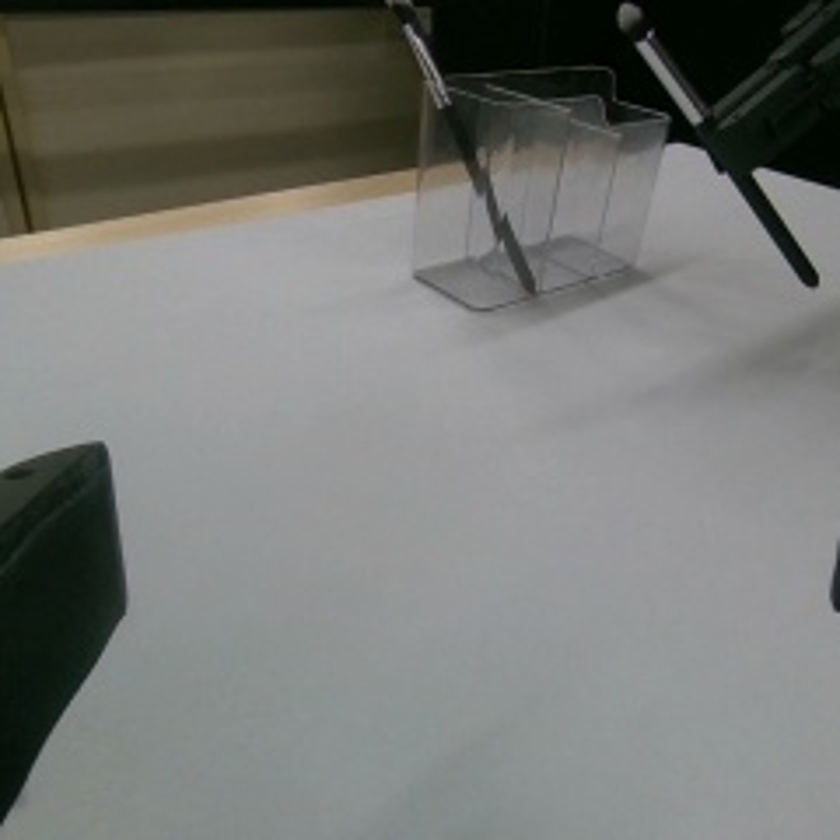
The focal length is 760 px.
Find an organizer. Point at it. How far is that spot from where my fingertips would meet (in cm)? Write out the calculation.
Where the fingertips would meet: pixel (468, 471), depth ≈ 11.4 cm
Organizer: pixel (568, 145), depth ≈ 35.6 cm
Forward = object depth − fingertip depth = 35.6 − 11.4 = 24.2 cm
Right of the fingertips ≈ 6.8 cm
Down from the fingertips ≈ -13.7 cm
Distance = √(forward² + right² + down²) = √(24.2² + 6.8² + (-13.7)²) = 28.6 cm
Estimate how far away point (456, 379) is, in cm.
32.6
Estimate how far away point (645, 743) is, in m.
0.187
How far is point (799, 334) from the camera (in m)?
0.383
